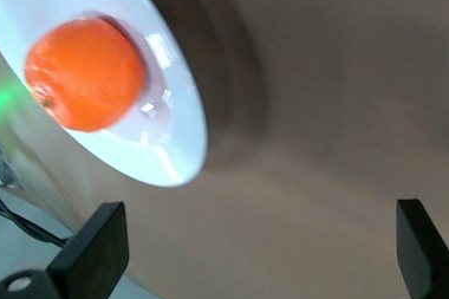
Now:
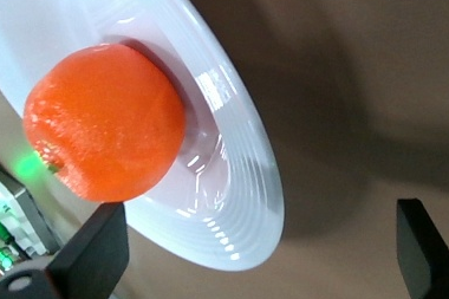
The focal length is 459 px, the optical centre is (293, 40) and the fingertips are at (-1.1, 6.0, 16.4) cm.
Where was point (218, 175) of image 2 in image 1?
[164, 119]
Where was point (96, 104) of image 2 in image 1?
[81, 62]
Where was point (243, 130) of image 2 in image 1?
[184, 88]
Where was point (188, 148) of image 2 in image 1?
[143, 97]
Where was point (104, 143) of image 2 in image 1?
[86, 89]
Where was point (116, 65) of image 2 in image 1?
[96, 35]
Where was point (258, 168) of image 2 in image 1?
[191, 114]
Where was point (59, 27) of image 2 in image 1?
[50, 1]
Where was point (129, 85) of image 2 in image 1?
[105, 50]
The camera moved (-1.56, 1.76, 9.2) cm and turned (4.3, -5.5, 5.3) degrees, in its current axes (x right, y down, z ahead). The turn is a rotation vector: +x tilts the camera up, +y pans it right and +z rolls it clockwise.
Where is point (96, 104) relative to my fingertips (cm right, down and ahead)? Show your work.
Match in image 1: (81, 62)
Lens distortion: small
Corrected for the turn = (81, 62) rotated by (-4.3, 5.5, -5.3) degrees = (135, 112)
Parallax in x = 135 - 96 = 39 px
Pixels from centre = 135 - 293 = -158 px
Depth = (focal length * move right - pixels from centre * move ahead) / parallax = (459 * (-1.56) - (-158) * 9.2) / 39 = (-716.04 - (-1453.6)) / 39 = 737.56 / 39 = 18.9 cm
Right of the camera = (x - centre x) * depth / focal length = (96 - 293) * 18.9 / 459 = -8.1 cm
Down from the camera = (y - centre y) * depth / focal length = (104 - 40) * 18.9 / 459 = 2.6 cm
From the fingertips = (right, down, depth) - fingertips = (-8.1, 2.6, 18.9) - (-1.1, 6.0, 16.4) = (-7.0, -3.4, 2.5) cm
Is that point where the fingertips would close? no
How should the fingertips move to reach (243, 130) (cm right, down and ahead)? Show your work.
Match in image 1: (184, 88)
Lens distortion: small, but the parallax is too slight for a reliable depth
Depth by eye ~ 15.1 cm
Right of the camera = (x - centre x) * depth / focal length = (243 - 293) * 15.1 / 459 = -1.6 cm
Down from the camera = (y - centre y) * depth / focal length = (130 - 40) * 15.1 / 459 = 3.0 cm
From the fingertips = (right, down, depth) - fingertips = (-1.6, 3.0, 15.1) - (-1.1, 6.0, 16.4) = (-0.5, -3.0, -1.3) cm
Is that point where the fingertips would close? no
